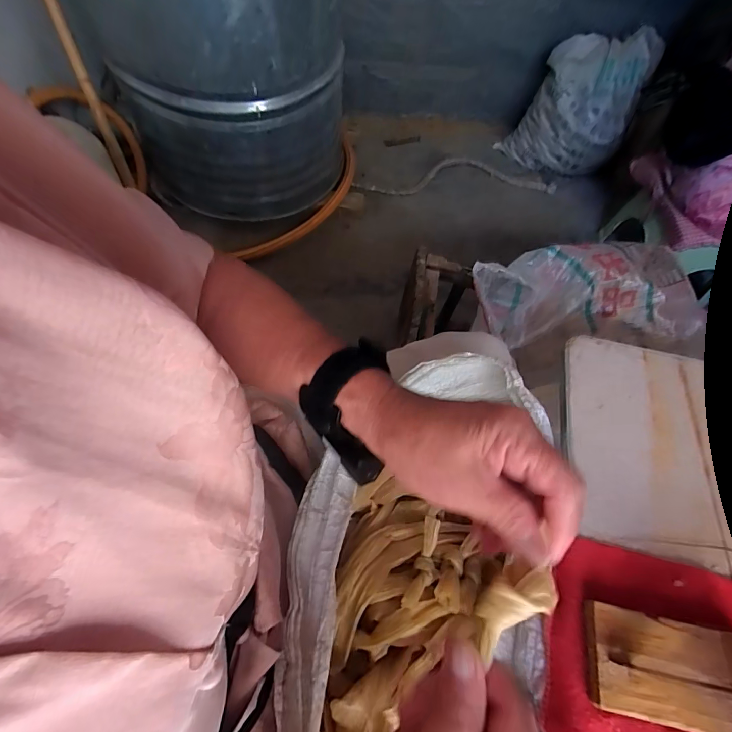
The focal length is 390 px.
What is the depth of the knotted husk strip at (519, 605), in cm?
19.8
